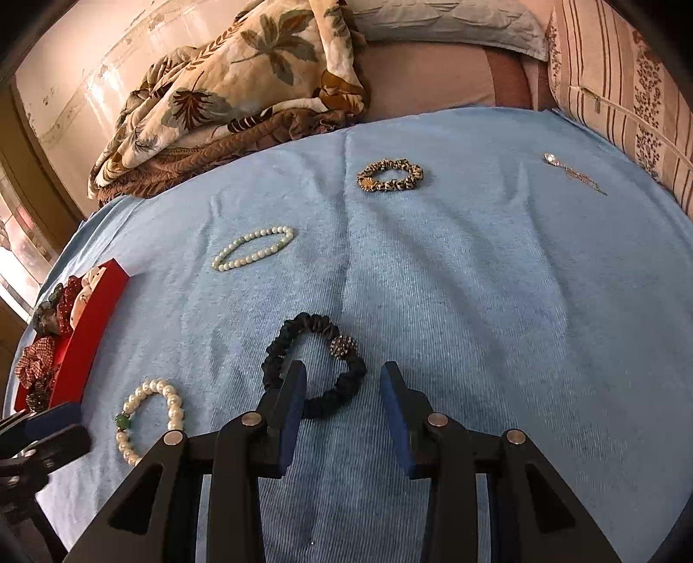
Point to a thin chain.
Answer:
(574,173)

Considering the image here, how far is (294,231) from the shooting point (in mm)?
216

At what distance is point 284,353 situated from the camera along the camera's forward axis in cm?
14.5

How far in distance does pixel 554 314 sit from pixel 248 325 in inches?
7.35

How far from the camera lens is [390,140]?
293 millimetres

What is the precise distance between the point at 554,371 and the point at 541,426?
0.03m

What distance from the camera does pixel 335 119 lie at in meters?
0.38

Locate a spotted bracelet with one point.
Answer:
(390, 174)

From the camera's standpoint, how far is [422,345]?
0.422 feet

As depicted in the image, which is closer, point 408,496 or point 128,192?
point 408,496

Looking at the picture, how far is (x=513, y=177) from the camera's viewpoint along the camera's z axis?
19.5 cm

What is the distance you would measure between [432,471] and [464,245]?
14.1 cm

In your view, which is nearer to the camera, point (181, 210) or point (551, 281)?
point (551, 281)

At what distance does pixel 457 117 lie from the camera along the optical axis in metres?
0.32

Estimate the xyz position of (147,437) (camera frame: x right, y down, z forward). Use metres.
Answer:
(-0.132, 0.093, 0.126)

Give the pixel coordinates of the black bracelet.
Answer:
[314, 364]

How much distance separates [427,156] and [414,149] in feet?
0.09

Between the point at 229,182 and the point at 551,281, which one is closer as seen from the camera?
the point at 551,281

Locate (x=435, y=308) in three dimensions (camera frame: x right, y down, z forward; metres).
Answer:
(0.051, 0.005, 0.139)

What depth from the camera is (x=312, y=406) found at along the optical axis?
120mm
